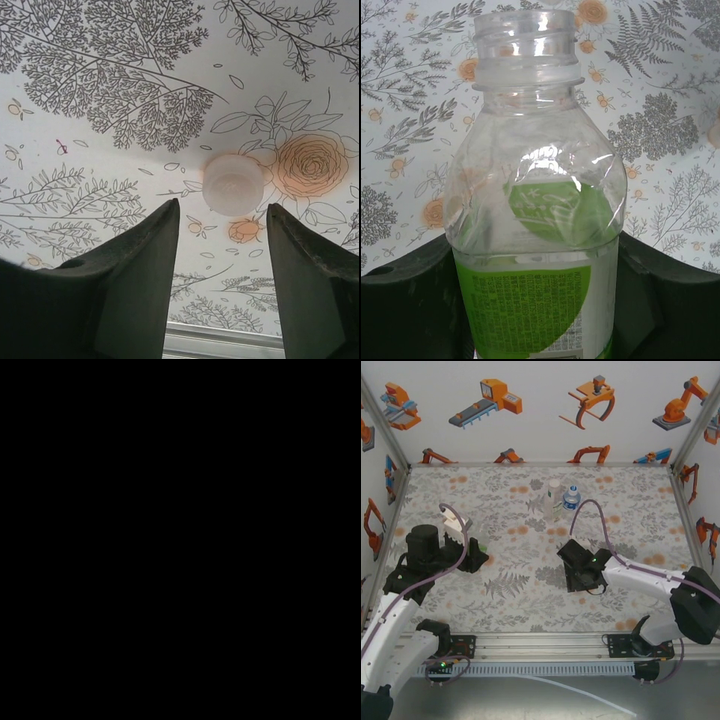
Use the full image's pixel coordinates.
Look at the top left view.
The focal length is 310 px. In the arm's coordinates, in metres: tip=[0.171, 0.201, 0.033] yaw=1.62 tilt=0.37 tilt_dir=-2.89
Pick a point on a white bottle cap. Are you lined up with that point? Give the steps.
White bottle cap: at (233, 185)
Going straight down, the gripper lands at: (225, 194)
Gap right in the image ≈ 0.004 m
Gap up in the image ≈ 0.005 m
Image right, in the arm's axes = (cos(yaw), sin(yaw)) = (cos(1.62), sin(1.62)) = (-0.049, 0.999)
Image up, in the arm's axes = (-sin(yaw), cos(yaw)) = (-0.999, -0.049)
Move = gap right × image right + gap up × image up = 0.004 × (-0.049, 0.999) + 0.005 × (-0.999, -0.049) = (-0.005, 0.004) m
Goal = tip + move = (0.171, 0.201) + (-0.005, 0.004) = (0.166, 0.205) m
Length of the move = √((-0.005)² + 0.004²) = 0.006 m
Lined up (within 0.02 m)? 0.006 < 0.02, so yes
